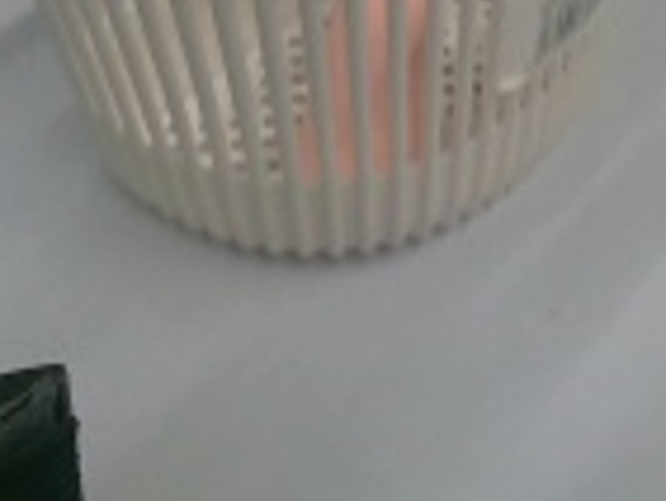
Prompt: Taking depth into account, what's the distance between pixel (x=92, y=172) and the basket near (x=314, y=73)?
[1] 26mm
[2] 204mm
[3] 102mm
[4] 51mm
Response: 3

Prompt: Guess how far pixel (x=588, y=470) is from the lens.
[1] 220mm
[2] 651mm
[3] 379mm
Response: 1

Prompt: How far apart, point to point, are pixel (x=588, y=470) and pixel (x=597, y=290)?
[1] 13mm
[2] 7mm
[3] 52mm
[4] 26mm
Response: 3

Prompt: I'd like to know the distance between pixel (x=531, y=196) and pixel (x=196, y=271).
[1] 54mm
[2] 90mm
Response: 2

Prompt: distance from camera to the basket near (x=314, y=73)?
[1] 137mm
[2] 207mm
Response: 2

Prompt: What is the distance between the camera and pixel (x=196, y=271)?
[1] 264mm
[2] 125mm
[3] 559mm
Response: 1

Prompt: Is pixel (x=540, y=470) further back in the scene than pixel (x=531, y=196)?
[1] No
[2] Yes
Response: 1

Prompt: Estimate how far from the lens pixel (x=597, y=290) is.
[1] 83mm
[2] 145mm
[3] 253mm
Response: 3

